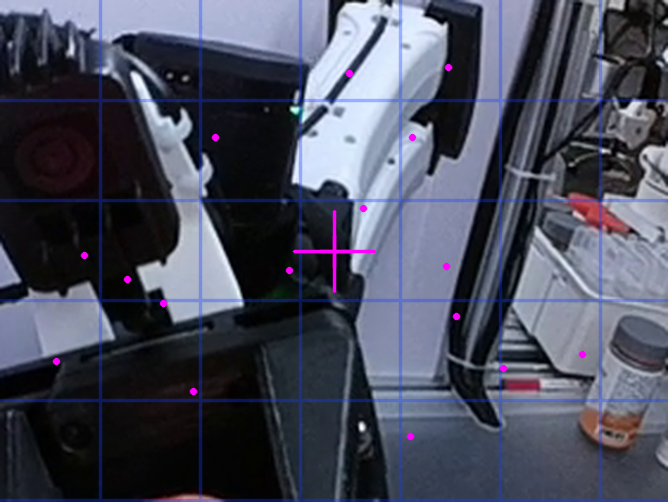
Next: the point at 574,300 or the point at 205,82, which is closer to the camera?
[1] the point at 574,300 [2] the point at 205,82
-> [2] the point at 205,82
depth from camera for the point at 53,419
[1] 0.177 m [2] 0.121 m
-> [1] 0.177 m
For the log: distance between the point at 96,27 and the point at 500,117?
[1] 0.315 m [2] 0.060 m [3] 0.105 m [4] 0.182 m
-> [1] 0.315 m
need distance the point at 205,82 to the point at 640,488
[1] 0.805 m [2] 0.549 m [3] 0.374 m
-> [2] 0.549 m
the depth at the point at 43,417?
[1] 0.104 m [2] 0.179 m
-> [2] 0.179 m
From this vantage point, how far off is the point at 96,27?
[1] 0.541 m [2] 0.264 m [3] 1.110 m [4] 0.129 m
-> [1] 0.541 m
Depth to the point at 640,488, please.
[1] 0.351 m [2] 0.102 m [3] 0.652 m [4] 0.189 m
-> [3] 0.652 m
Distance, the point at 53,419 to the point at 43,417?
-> 0.003 m
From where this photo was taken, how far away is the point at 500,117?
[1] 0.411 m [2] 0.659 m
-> [2] 0.659 m
